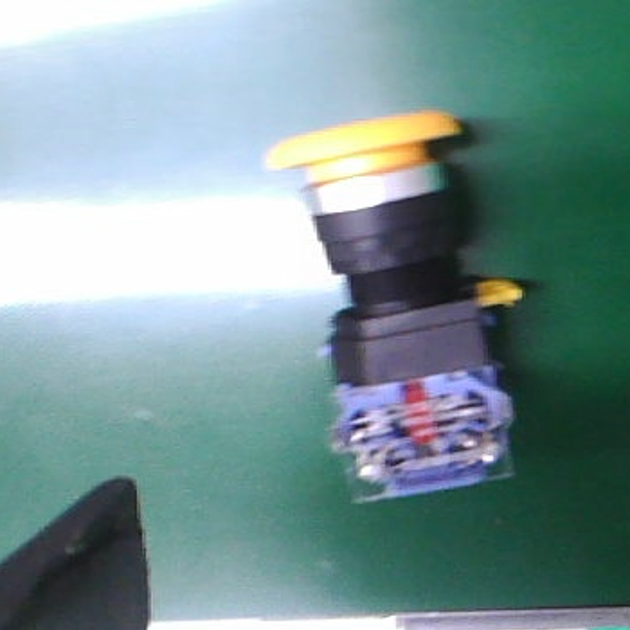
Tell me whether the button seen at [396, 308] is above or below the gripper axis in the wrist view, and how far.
Roughly 0.7 cm up.
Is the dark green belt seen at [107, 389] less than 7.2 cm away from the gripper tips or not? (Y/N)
N.
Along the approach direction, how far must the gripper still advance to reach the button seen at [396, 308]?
I'd say 6.6 cm.
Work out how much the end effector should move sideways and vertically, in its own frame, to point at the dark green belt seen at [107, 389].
Shift 7.3 cm to the left and 2.2 cm down.
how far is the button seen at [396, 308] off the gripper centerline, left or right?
0.5 cm to the left or so.
